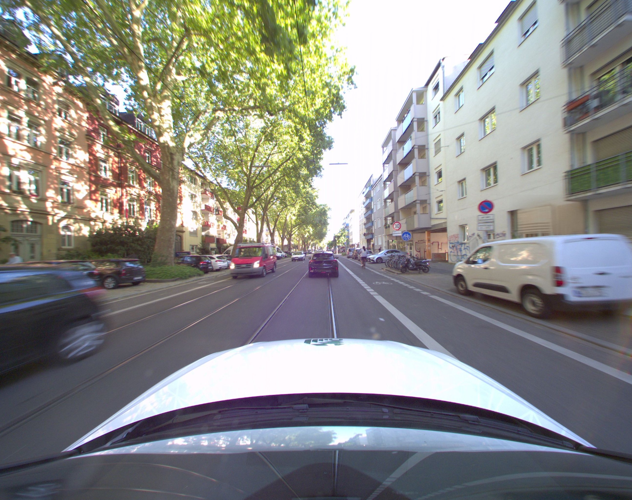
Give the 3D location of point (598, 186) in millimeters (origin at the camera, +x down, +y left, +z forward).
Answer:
(-2255, -10167, 8656)

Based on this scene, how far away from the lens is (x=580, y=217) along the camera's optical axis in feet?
32.8

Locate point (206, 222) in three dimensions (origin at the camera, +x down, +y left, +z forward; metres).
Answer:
(-4.52, 19.75, 40.86)

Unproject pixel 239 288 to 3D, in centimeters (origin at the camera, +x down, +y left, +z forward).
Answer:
(164, 342, 992)

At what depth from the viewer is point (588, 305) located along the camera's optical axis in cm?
462

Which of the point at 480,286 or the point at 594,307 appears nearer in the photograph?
the point at 594,307

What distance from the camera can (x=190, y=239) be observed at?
3739cm

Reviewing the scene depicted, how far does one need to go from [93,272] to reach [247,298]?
403 centimetres

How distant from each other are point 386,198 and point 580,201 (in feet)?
88.2

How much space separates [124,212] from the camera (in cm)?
2484

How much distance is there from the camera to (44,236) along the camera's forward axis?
17450mm

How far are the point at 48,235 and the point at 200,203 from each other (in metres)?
24.0

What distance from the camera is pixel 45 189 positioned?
17.5 m

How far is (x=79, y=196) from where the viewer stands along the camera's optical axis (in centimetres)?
2059

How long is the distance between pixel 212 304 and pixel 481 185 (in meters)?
17.7

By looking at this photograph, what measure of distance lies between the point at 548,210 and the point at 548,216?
0.26 meters

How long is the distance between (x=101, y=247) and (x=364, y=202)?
51.9 meters

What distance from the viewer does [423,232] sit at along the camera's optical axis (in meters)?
27.9

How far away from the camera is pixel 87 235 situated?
20353 millimetres

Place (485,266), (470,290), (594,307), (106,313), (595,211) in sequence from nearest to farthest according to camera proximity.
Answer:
(106,313), (594,307), (485,266), (470,290), (595,211)

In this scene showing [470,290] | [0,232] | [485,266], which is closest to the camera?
[485,266]

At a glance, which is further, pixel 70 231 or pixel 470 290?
pixel 70 231

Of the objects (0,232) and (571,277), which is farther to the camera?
(0,232)
